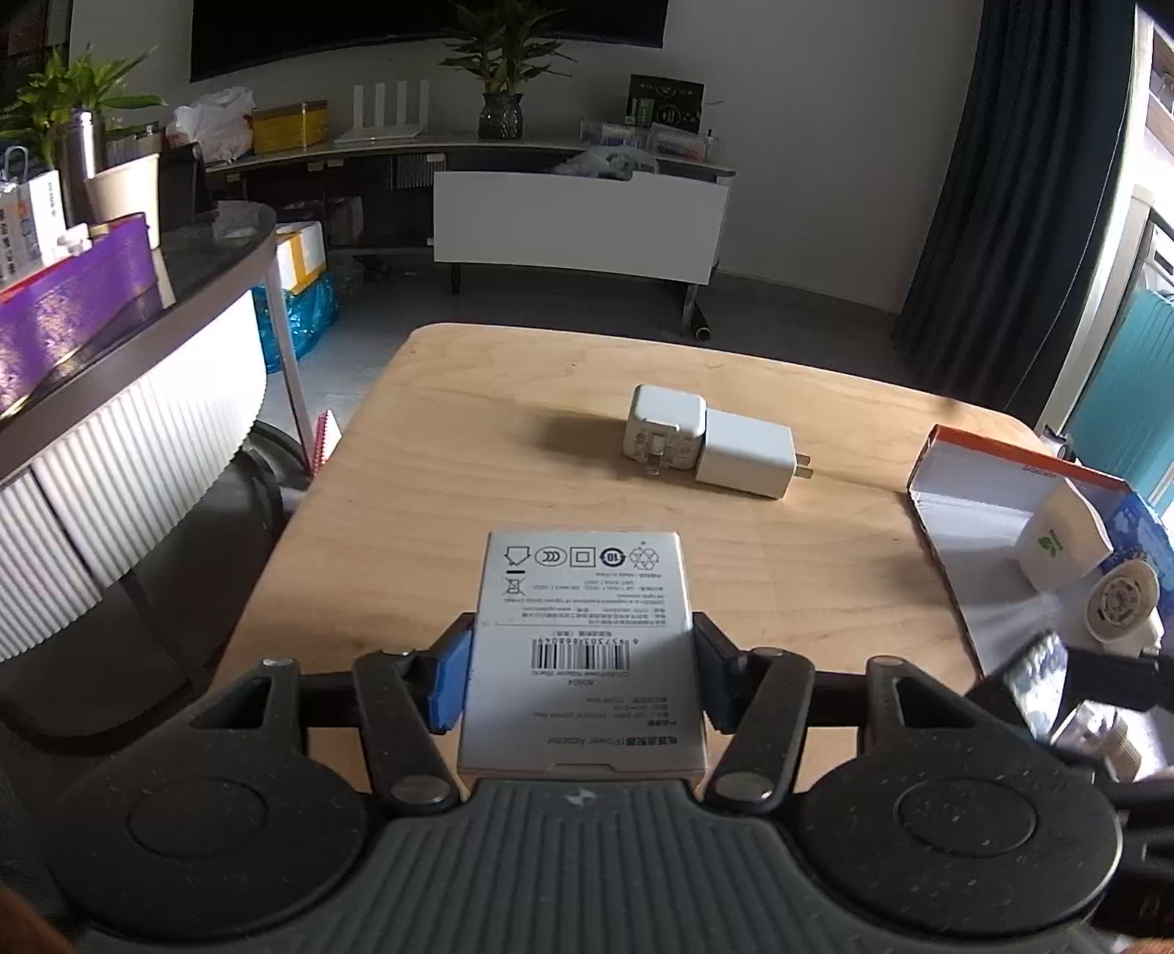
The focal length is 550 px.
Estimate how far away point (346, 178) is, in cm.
94.9
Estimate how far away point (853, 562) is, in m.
0.232
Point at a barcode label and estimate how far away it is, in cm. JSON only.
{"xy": [548, 654], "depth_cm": 12.9}
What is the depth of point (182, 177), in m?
0.360
